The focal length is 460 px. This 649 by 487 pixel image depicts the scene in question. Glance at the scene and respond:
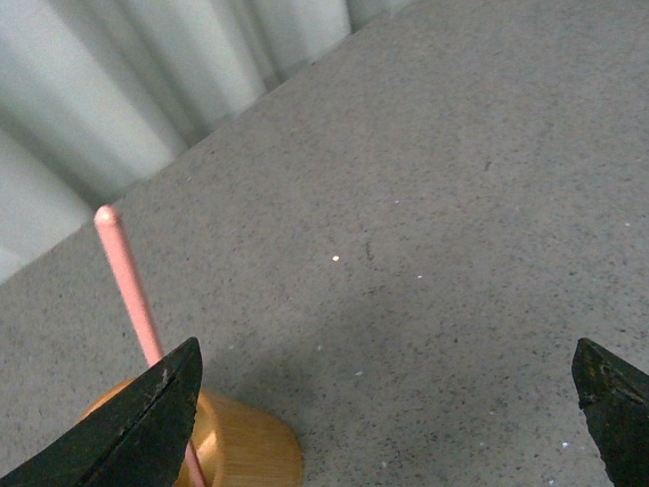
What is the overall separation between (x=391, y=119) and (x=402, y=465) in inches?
11.87

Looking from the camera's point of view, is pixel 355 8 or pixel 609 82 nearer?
pixel 609 82

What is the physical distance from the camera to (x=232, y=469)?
0.197 m

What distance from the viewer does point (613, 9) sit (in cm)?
44.3

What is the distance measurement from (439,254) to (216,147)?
252mm

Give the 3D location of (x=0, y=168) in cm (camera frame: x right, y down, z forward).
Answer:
(-26.6, -6.2, 37.9)

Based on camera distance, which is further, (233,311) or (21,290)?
(21,290)

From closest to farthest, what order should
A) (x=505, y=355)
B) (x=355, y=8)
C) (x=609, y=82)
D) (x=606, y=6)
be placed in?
(x=505, y=355)
(x=609, y=82)
(x=606, y=6)
(x=355, y=8)

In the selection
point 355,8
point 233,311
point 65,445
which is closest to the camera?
point 65,445

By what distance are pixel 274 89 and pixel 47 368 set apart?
14.22 inches

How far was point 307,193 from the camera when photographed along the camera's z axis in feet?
1.356

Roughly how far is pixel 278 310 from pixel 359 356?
0.075m

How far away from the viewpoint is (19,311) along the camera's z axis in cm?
41.5

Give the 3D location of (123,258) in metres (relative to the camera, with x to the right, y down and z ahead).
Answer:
(-0.070, 0.005, 0.160)

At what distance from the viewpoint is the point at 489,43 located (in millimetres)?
456

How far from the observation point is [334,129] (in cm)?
44.5

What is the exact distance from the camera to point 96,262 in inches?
16.67

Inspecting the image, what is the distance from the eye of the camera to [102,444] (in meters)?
0.069

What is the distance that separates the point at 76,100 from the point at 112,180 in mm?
102

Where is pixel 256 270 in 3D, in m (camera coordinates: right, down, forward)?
(-0.057, 0.023, 0.385)

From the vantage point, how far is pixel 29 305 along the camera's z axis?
0.417 metres

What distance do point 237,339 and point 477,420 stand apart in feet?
0.608
